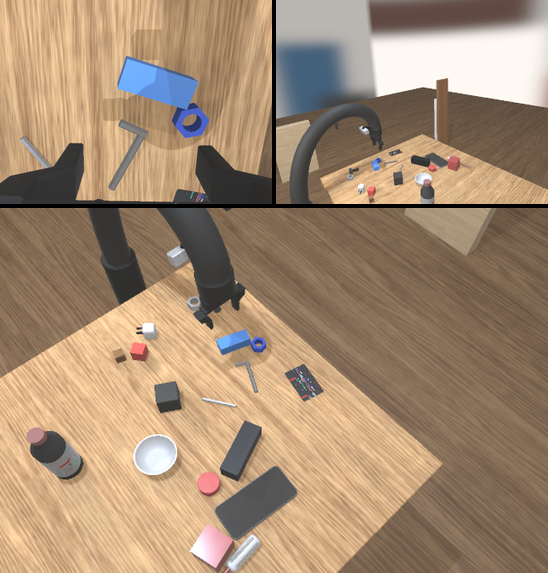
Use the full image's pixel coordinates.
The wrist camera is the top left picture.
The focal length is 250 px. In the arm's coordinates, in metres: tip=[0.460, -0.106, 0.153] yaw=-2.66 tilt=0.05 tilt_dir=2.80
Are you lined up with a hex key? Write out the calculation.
Hex key: at (130, 152)
Going straight down, the gripper lands at: (127, 91)
Offset right in the picture ≈ 0.005 m
Offset up in the picture ≈ -0.070 m
Picture right, in the arm's axes = (cos(yaw), sin(yaw)) = (cos(-2.66), sin(-2.66)) = (-0.886, -0.463)
Picture up, in the arm's axes = (-sin(yaw), cos(yaw)) = (0.463, -0.886)
Move = offset right × picture right + offset up × picture up = 0.005 × (-0.886, -0.463) + (-0.070) × (0.463, -0.886) = (-0.037, 0.060) m
Target = tip + move = (0.460, -0.106) + (-0.037, 0.060) = (0.423, -0.046) m
Length of the move = √((-0.037)² + 0.060²) = 0.070 m
Lined up (within 0.02 m)? 0.070 ≥ 0.02, so no
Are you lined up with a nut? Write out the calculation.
Nut: at (192, 128)
Going straight down, the gripper lands at: (127, 91)
Offset right in the picture ≈ 0.073 m
Offset up in the picture ≈ -0.040 m
Picture right, in the arm's axes = (cos(yaw), sin(yaw)) = (cos(-2.66), sin(-2.66)) = (-0.886, -0.463)
Picture up, in the arm's axes = (-sin(yaw), cos(yaw)) = (0.463, -0.886)
Move = offset right × picture right + offset up × picture up = 0.073 × (-0.886, -0.463) + (-0.040) × (0.463, -0.886) = (-0.083, 0.002) m
Target = tip + move = (0.460, -0.106) + (-0.083, 0.002) = (0.377, -0.104) m
Length of the move = √((-0.083)² + 0.002²) = 0.083 m
Lined up (within 0.02 m)? 0.083 ≥ 0.02, so no
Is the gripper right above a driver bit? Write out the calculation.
Driver bit: at (34, 152)
Going straight down, the gripper lands at: (127, 91)
Offset right in the picture ≈ -0.104 m
Offset up in the picture ≈ -0.071 m
Picture right, in the arm's axes = (cos(yaw), sin(yaw)) = (cos(-2.66), sin(-2.66)) = (-0.886, -0.463)
Picture up, in the arm's axes = (-sin(yaw), cos(yaw)) = (0.463, -0.886)
Move = offset right × picture right + offset up × picture up = -0.104 × (-0.886, -0.463) + (-0.071) × (0.463, -0.886) = (0.059, 0.111) m
Target = tip + move = (0.460, -0.106) + (0.059, 0.111) = (0.519, 0.005) m
Length of the move = √(0.059² + 0.111²) = 0.126 m
Lined up (within 0.02 m)? 0.126 ≥ 0.02, so no
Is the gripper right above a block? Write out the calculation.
Block: at (156, 83)
Going straight down, the gripper lands at: (127, 91)
Offset right in the picture ≈ 0.027 m
Offset up in the picture ≈ 0.015 m
Picture right, in the arm's axes = (cos(yaw), sin(yaw)) = (cos(-2.66), sin(-2.66)) = (-0.886, -0.463)
Picture up, in the arm's axes = (-sin(yaw), cos(yaw)) = (0.463, -0.886)
Move = offset right × picture right + offset up × picture up = 0.027 × (-0.886, -0.463) + 0.015 × (0.463, -0.886) = (-0.017, -0.026) m
Target = tip + move = (0.460, -0.106) + (-0.017, -0.026) = (0.443, -0.132) m
Length of the move = √((-0.017)² + (-0.026)²) = 0.031 m
Lined up (within 0.02 m)? 0.031 ≥ 0.02, so no
